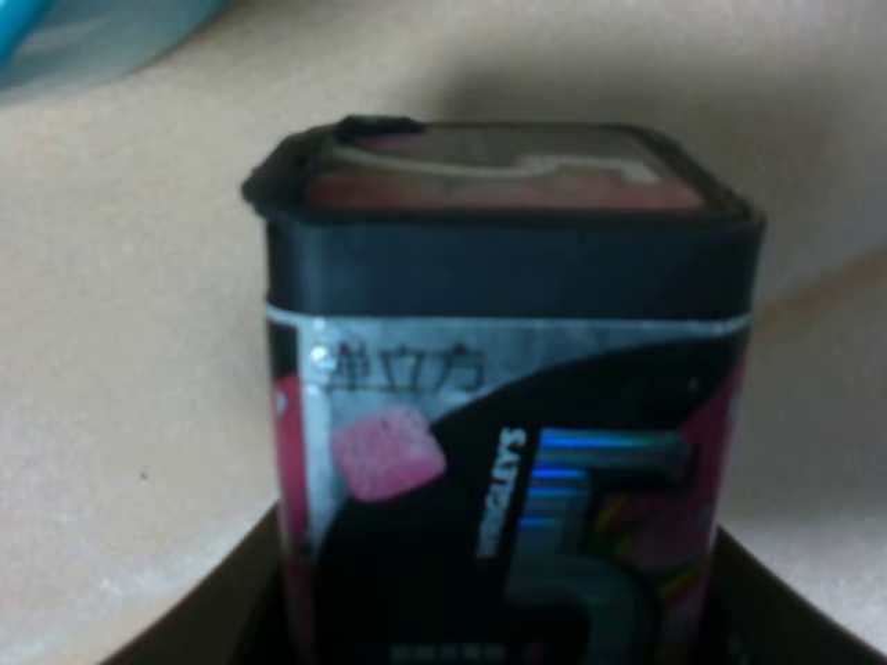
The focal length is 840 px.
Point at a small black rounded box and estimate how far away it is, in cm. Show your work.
Pixel: (505, 402)
Edges: (273, 389), (736, 389)
Size in the image = 736 - 273 = 463 px
Actual size ≈ 3.9 cm
Distance = focal length · actual size / size in the image = 840 · 3.9 / 463 = 7.1 cm
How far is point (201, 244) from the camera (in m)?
0.138
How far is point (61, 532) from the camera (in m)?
0.162
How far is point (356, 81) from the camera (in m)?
0.127
